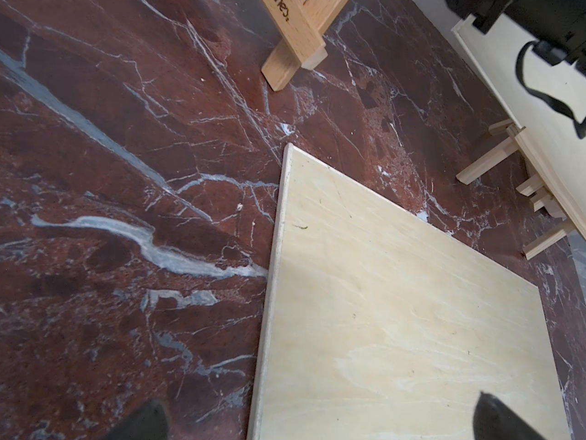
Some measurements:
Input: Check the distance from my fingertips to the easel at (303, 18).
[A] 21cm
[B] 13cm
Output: [A] 21cm
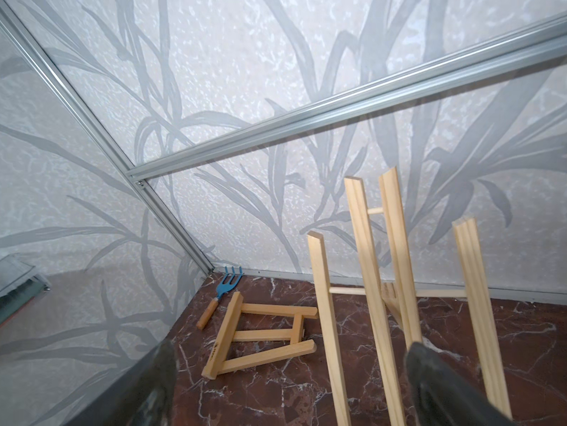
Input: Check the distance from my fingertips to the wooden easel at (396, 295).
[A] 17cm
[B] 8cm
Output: [A] 17cm
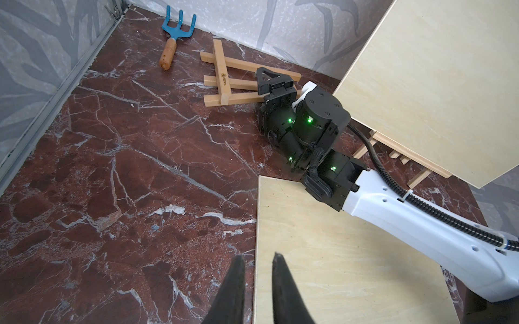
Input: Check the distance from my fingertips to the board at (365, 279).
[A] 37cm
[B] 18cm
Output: [A] 37cm
